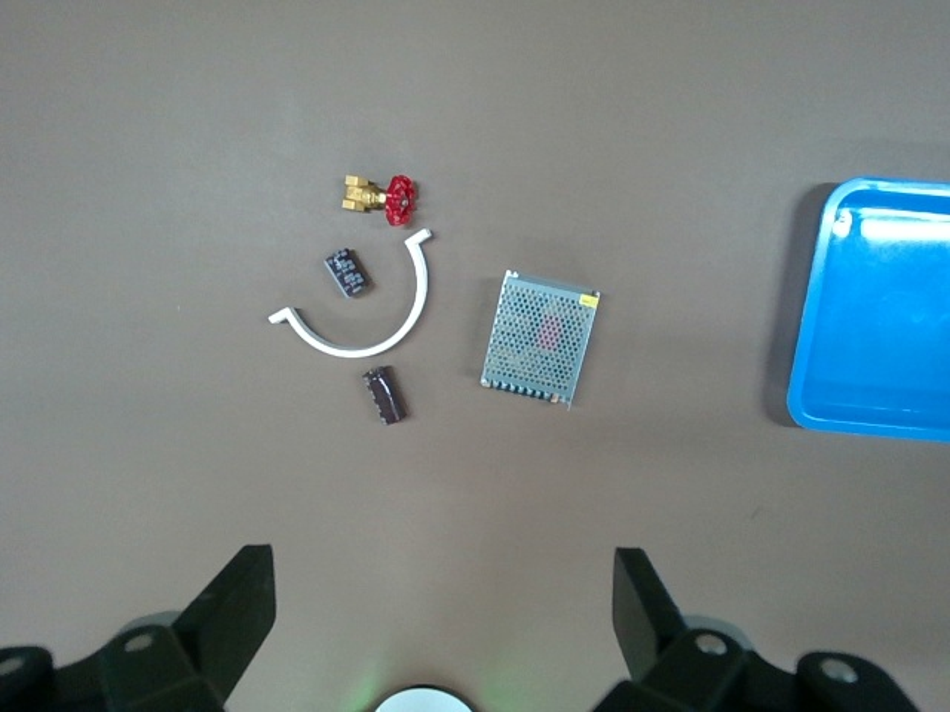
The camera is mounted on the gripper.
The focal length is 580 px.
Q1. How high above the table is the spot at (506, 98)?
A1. 0.000m

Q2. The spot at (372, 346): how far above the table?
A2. 0.023m

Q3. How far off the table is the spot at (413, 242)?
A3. 0.025m

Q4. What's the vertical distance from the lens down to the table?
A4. 0.635m

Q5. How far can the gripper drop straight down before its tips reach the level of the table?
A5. 0.485m

